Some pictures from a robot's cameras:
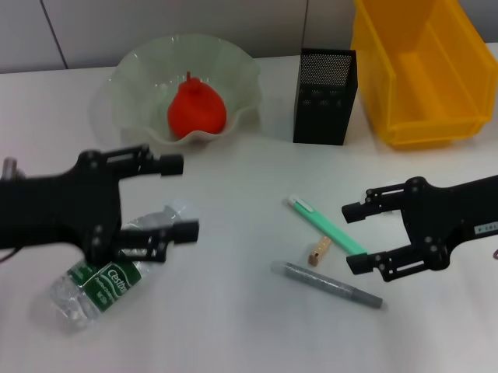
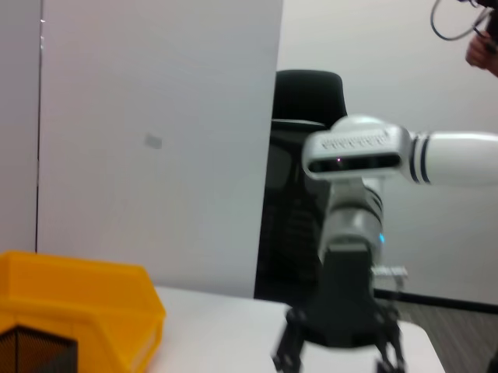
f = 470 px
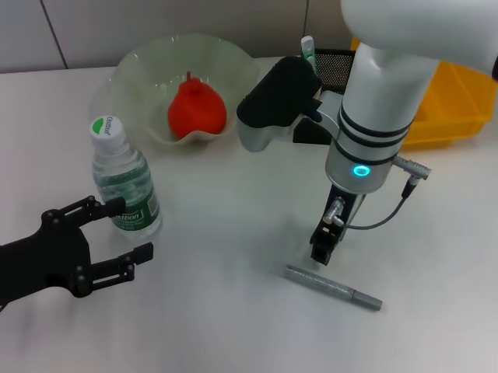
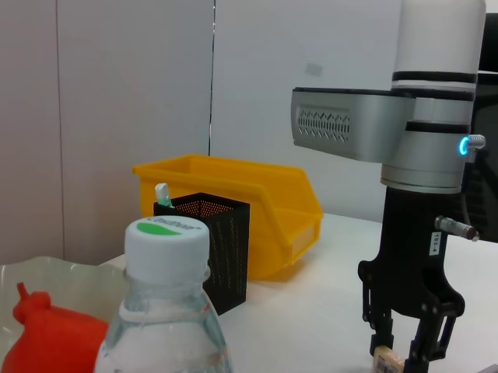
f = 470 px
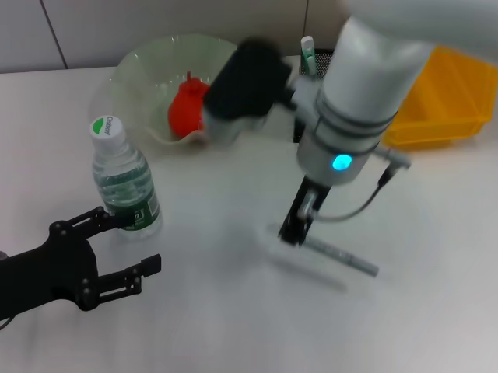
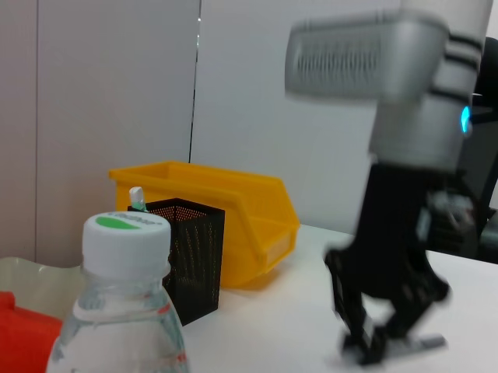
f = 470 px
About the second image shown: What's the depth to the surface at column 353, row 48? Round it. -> 7 feet
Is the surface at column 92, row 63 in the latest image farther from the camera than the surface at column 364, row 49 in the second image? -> no
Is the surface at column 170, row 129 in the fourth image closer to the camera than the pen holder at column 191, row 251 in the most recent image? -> no
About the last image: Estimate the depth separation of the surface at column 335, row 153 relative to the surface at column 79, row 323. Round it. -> 2 feet
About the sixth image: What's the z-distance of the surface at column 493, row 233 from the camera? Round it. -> 4 feet
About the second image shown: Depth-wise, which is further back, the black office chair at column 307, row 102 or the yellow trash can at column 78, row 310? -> the black office chair
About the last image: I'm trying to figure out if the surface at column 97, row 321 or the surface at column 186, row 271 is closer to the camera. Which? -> the surface at column 97, row 321
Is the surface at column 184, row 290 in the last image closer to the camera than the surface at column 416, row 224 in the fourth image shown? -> no
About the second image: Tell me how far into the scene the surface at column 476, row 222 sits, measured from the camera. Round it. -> 8 feet
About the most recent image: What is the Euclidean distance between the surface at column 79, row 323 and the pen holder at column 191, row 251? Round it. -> 1 foot
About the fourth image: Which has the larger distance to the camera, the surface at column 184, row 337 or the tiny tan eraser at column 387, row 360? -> the tiny tan eraser at column 387, row 360
